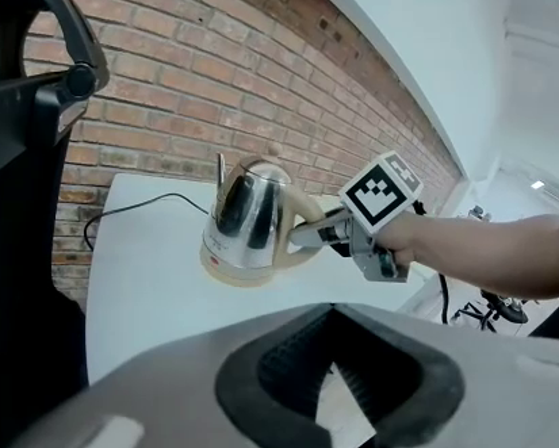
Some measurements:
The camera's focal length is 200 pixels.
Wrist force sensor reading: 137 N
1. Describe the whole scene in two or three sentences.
A shiny metal electric kettle with a beige handle and base stands on a white table against a brick wall. A person's arm reaches in from the right, holding a gripper device with a black-and-white marker cube at the kettle's handle. Dark gripper fingers show at the bottom of the view, and a bright room with some equipment is visible on the right.
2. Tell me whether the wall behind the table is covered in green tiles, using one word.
No
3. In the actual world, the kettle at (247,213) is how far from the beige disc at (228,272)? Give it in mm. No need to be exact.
Straight-line distance, the kettle at (247,213) to the beige disc at (228,272): 114 millimeters.
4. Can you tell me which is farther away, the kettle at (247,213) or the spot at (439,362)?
Of the kettle at (247,213) and the spot at (439,362), the more distant from the viewpoint is the kettle at (247,213).
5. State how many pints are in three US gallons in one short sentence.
Three US gallons contain 24 US pints.
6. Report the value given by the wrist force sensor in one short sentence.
The wrist force sensor reads 137 N.
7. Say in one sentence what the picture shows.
The picture shows a hand-held gripper with a marker cube at the handle of a metal kettle on a white table beside a brick wall.
